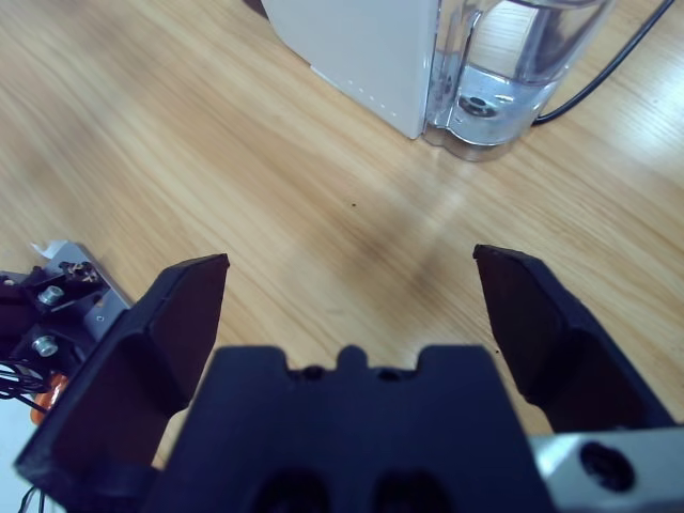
What distance separates the spot at <561, 414> from the camera?
1) 7.8 centimetres 2) 5.0 centimetres
1
What's the range from the camera to the spot at <227, 342>?
1) 10.7 centimetres 2) 26.8 centimetres 3) 16.9 centimetres 4) 6.7 centimetres
2
Estimate the camera's range to the spot at <563, 419>.
1) 10.9 centimetres 2) 3.9 centimetres 3) 5.5 centimetres 4) 7.8 centimetres
4
